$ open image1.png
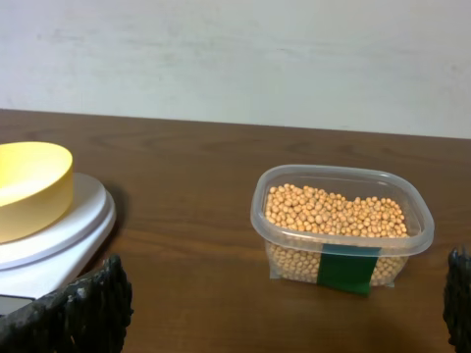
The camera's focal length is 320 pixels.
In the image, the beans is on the right.
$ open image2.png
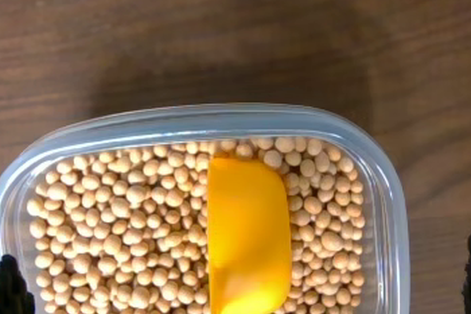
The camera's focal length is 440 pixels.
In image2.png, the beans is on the left.
